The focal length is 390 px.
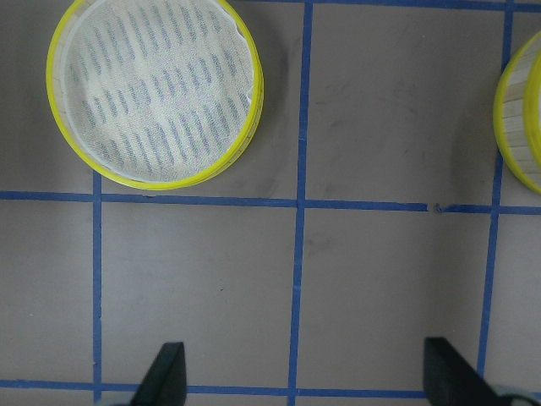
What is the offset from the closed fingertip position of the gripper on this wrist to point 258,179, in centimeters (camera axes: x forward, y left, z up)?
(31.0, 3.2, 8.5)

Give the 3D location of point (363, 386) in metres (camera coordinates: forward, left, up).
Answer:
(0.497, -0.112, -0.238)

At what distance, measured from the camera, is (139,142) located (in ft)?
1.436

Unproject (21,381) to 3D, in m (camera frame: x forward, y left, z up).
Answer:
(0.490, 0.322, -0.229)

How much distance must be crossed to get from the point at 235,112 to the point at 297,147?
0.085m

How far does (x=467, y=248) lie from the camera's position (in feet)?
1.579

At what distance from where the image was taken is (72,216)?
47.1cm

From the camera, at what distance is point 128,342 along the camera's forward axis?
0.487m

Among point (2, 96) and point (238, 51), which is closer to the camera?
point (238, 51)

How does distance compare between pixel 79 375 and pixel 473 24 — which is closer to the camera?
pixel 473 24

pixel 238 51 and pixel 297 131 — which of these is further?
pixel 297 131

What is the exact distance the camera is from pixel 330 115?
1.521 feet

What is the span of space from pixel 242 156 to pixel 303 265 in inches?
5.96

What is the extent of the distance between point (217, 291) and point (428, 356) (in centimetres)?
36.8

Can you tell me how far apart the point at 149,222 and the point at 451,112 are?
38.6cm

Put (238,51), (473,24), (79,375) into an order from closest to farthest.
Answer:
1. (238,51)
2. (473,24)
3. (79,375)

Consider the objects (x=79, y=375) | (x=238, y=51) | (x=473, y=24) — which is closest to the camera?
(x=238, y=51)

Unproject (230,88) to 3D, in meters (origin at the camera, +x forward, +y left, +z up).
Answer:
(0.432, 0.050, 0.124)

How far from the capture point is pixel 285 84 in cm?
45.9

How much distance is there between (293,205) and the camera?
473 millimetres

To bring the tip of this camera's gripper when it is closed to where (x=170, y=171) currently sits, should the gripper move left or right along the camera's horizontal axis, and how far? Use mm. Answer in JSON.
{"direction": "left", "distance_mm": 129}

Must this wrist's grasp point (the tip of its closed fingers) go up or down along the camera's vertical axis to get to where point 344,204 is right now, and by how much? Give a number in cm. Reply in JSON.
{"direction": "up", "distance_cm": 5.5}

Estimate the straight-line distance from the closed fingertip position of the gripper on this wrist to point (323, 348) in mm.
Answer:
358

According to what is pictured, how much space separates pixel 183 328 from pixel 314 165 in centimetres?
25.8

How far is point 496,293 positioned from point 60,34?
22.72 inches

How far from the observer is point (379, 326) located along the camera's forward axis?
48.9 centimetres

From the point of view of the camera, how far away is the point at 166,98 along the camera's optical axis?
0.436 meters
